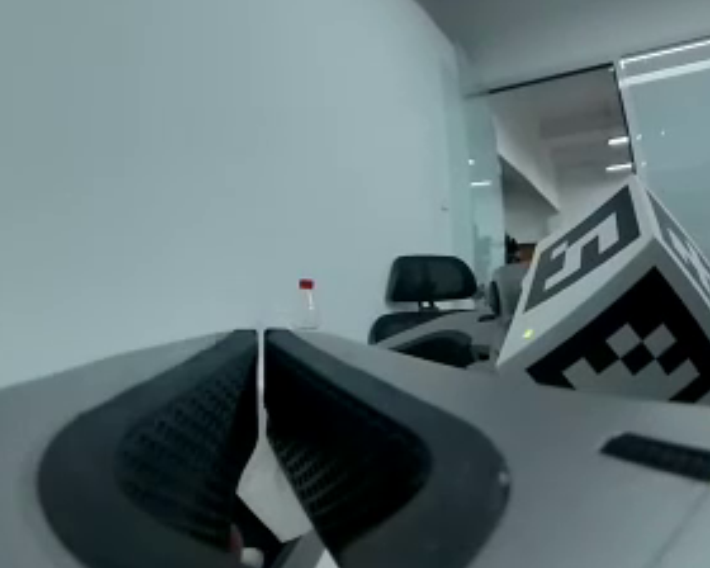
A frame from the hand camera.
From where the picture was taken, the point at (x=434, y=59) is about one hundred eighty-one centimetres away.
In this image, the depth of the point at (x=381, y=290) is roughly one hundred thirty-eight centimetres.
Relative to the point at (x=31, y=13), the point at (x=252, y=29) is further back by forty-one centimetres.
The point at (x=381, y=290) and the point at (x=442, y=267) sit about twenty-nine centimetres from each other.
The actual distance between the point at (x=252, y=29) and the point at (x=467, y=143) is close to one hundred sixty-two centimetres.
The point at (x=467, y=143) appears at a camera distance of two hundred twelve centimetres.
